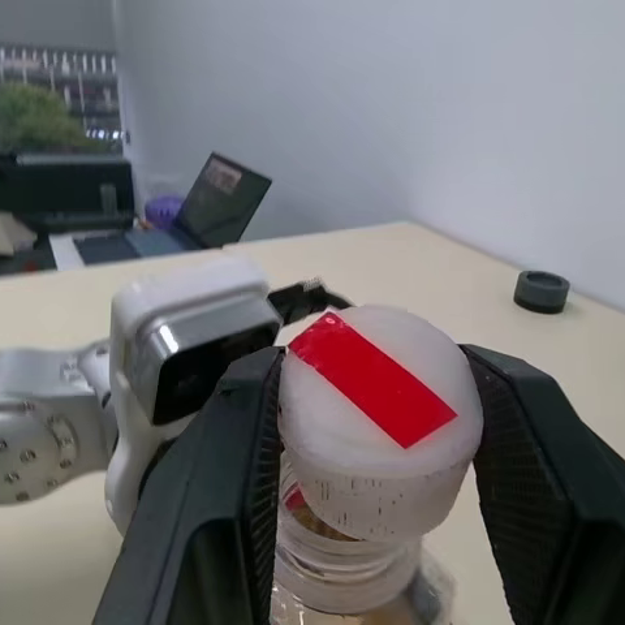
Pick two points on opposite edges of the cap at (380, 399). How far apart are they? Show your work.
Actual span: about 4.2 cm
Edges: (380, 306), (380, 539)
Span in pixels = 539 - 306 = 233 px
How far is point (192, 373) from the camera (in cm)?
15.2
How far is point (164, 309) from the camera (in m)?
0.150
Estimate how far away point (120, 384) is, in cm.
16.5
